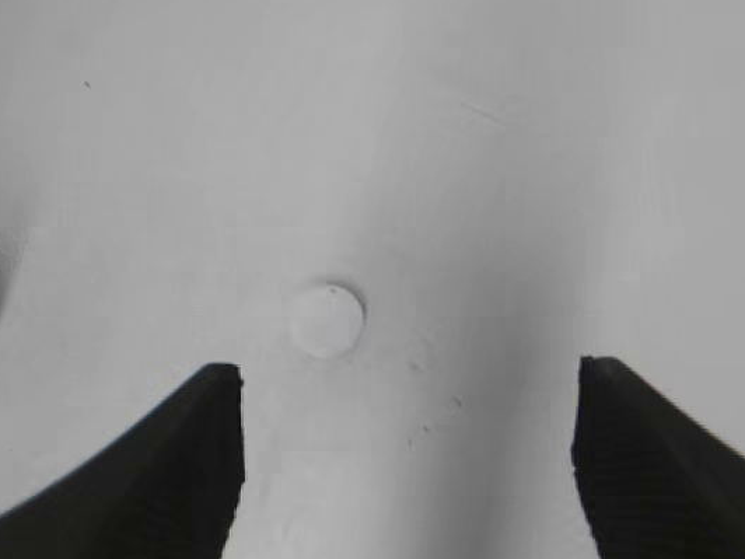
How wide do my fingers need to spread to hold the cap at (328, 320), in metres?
0.040 metres

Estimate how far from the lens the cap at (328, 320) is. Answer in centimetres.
36.1 centimetres

